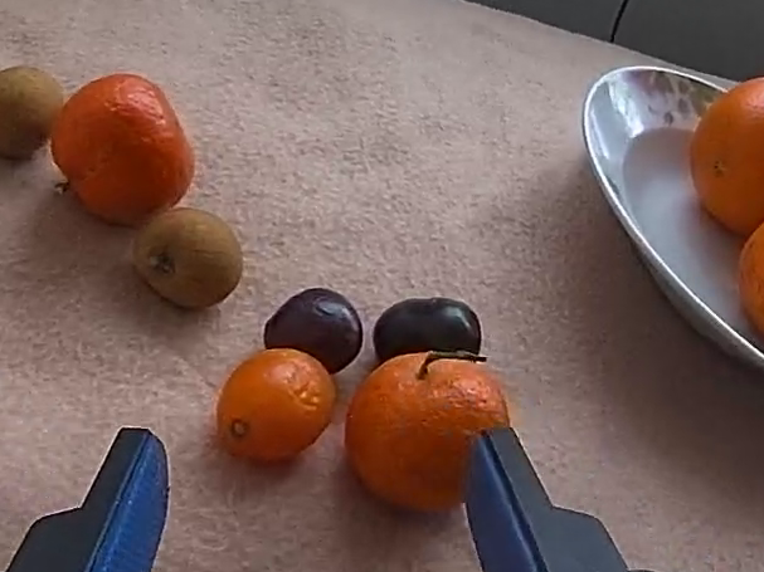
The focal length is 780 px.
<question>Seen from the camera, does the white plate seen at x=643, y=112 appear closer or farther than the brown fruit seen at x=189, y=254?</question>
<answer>Farther</answer>
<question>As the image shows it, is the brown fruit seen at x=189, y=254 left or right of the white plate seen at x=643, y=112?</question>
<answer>Left</answer>
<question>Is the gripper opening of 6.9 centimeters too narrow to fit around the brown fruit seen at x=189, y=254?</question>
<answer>Nope</answer>
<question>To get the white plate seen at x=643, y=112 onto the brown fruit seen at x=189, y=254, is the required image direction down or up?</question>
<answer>Down</answer>
